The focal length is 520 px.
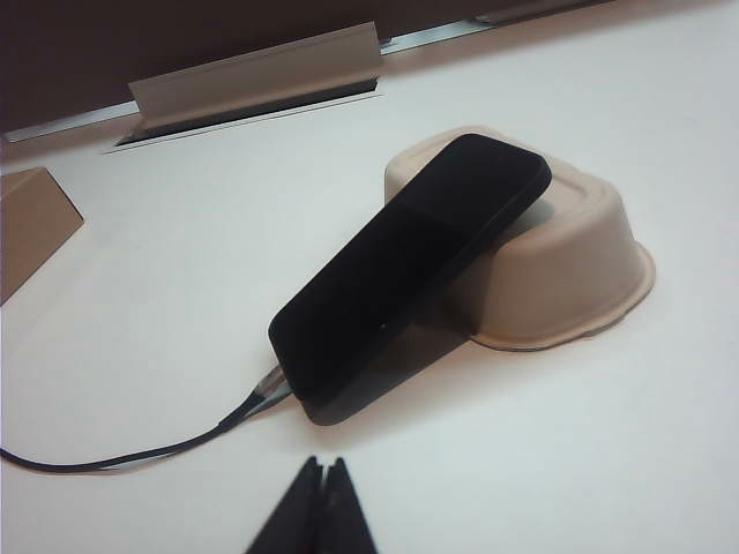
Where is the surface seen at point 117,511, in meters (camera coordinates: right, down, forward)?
(-0.123, 0.113, 0.251)

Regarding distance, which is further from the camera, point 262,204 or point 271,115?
point 271,115

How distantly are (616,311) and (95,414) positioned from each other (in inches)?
11.64

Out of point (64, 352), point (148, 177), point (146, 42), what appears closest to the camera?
point (64, 352)

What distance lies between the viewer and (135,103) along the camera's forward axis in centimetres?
82.5

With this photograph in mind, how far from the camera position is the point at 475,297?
0.890ft

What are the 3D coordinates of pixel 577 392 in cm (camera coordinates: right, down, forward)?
(9.1, 5.3, 23.7)

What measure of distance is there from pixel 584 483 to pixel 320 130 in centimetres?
45.9

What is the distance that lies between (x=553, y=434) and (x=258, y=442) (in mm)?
140

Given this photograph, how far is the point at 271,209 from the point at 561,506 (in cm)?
33.6

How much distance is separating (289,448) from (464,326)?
0.110m

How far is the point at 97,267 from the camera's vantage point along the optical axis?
1.505 ft

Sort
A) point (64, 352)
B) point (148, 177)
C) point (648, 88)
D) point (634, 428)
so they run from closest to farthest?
point (634, 428)
point (64, 352)
point (648, 88)
point (148, 177)

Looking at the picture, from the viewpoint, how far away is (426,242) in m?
0.259

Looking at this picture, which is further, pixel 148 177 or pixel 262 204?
pixel 148 177

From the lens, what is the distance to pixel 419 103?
1.832 feet

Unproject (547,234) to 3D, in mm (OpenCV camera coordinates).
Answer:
(82, -19, 250)

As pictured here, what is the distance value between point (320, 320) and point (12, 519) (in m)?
0.185

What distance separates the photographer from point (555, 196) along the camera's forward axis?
0.895ft

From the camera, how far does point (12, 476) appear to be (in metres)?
0.288

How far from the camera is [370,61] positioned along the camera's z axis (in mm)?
690

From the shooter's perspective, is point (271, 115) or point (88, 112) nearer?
point (271, 115)

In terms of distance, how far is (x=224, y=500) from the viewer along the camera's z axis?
9.48 inches
